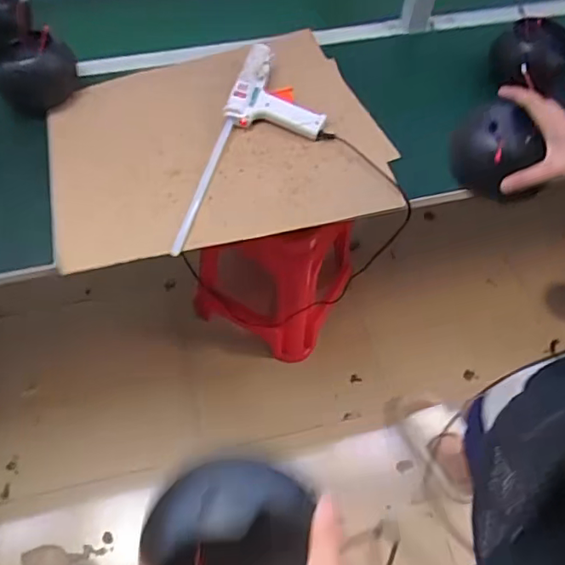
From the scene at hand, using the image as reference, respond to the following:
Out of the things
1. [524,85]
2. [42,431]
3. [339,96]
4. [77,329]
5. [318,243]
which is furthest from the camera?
[77,329]

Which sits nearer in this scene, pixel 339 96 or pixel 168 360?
pixel 339 96

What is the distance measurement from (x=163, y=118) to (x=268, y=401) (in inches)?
32.31

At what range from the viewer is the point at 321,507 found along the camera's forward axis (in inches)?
14.27

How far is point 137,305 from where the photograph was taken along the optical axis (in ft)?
5.11

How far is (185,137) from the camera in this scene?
0.84m

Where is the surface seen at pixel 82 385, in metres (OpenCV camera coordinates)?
(-0.512, 0.261, 1.397)

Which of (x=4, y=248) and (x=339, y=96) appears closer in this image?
(x=4, y=248)

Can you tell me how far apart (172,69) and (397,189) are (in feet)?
1.44

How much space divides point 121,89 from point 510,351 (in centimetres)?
122.8

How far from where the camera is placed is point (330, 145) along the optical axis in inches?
33.96

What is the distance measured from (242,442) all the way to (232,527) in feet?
3.36

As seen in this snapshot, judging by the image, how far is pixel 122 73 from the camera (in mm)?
939

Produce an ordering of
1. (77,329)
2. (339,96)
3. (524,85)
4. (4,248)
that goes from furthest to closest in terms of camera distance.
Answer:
(77,329)
(339,96)
(4,248)
(524,85)

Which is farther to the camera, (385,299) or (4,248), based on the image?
(385,299)

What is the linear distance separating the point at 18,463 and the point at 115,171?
0.83 m

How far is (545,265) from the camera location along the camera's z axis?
1611 millimetres

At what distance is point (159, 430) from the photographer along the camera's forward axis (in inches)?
52.78

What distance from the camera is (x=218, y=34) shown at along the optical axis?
1520mm

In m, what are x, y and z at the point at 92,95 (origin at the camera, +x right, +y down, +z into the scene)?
(-0.312, -0.307, 0.873)

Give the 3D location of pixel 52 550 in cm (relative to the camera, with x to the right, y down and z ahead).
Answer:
(-43.9, 50.9, 105.3)

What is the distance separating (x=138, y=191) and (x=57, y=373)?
806 mm

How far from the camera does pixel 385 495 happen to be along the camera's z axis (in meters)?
1.31
